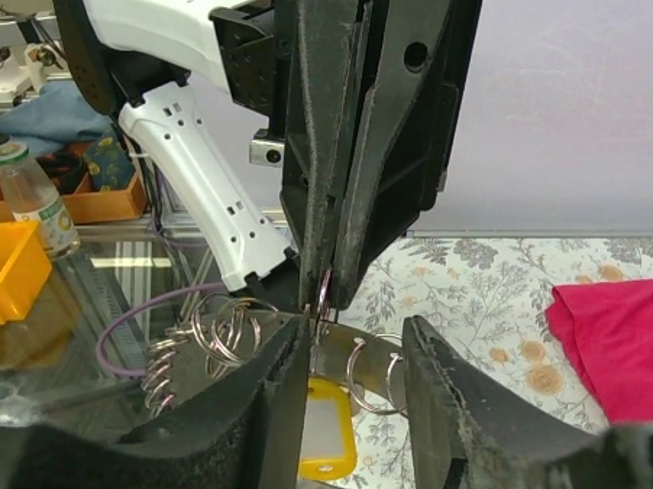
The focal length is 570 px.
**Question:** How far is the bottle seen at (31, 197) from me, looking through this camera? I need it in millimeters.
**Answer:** 749 mm

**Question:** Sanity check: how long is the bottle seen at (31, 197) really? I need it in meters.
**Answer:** 0.169 m

